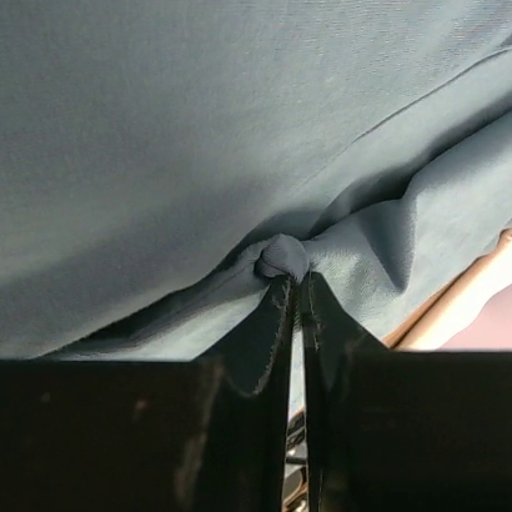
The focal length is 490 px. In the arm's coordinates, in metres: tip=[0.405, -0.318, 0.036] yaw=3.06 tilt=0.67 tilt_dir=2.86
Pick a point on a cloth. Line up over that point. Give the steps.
Cloth: pixel (280, 252)
Going straight down, the gripper lands at: (269, 240)
Offset right in the picture ≈ -0.003 m
Offset up in the picture ≈ 0.011 m, ignoring height (the point only appears below the landing spot because of the viewpoint)
Picture right, in the arm's axes = (cos(yaw), sin(yaw)) = (cos(3.06), sin(3.06)) = (-0.997, 0.082)
Picture up, in the arm's axes = (-sin(yaw), cos(yaw)) = (-0.082, -0.997)
Move = offset right × picture right + offset up × picture up = -0.003 × (-0.997, 0.082) + 0.011 × (-0.082, -0.997) = (0.002, -0.011) m
Target = tip + move = (0.405, -0.318) + (0.002, -0.011) = (0.407, -0.329) m
Distance to move = √(0.002² + (-0.011)²) = 0.011 m
Already lined up (within 0.02 m)? 0.011 < 0.02, so yes
